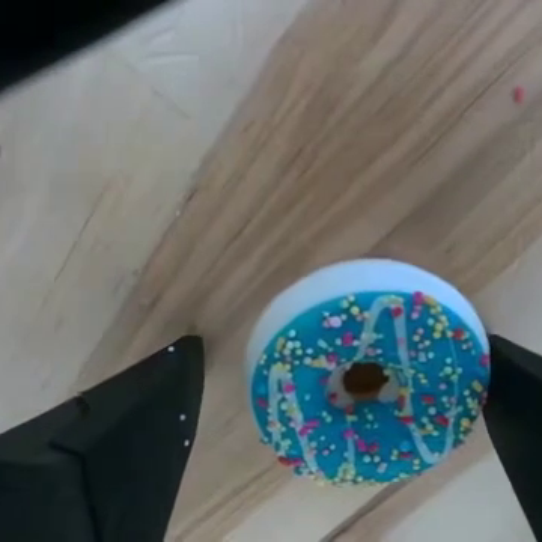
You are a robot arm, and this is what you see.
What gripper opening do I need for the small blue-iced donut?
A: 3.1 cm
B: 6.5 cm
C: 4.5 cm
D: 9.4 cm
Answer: C
